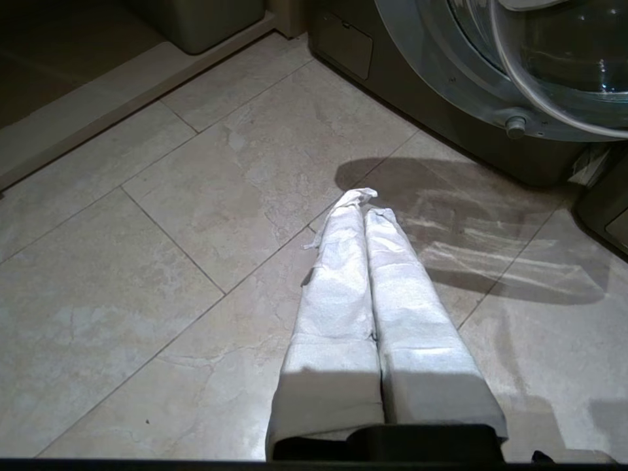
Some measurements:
viewer distance to point <345, 182> (mm): 868
range point <291, 220> to point <280, 27> (mm): 559
distance from point <234, 23> to point <458, 116> (mm): 557
sensor-to-point <291, 220> distance (mm): 824
point <234, 23> farther than point <458, 116> by (mm): 146
Distance (point <345, 182>, point <587, 163>) (mm): 460
depth excess of point <290, 80> over point <587, 163> (mm): 222
estimated depth of point <280, 27> (mm): 1081
